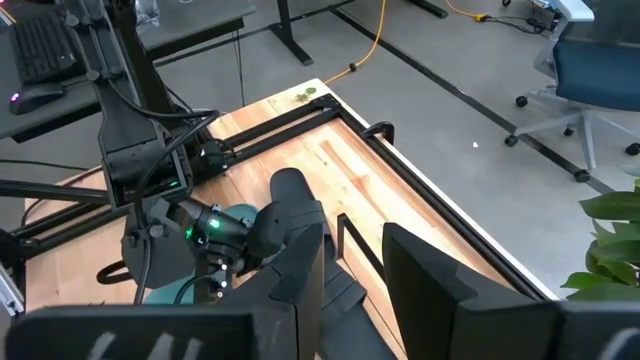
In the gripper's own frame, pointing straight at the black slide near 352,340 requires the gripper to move down.
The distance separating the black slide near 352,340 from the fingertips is 38 cm.
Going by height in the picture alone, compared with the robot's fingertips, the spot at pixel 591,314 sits lower.
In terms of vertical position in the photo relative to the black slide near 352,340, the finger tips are further up.
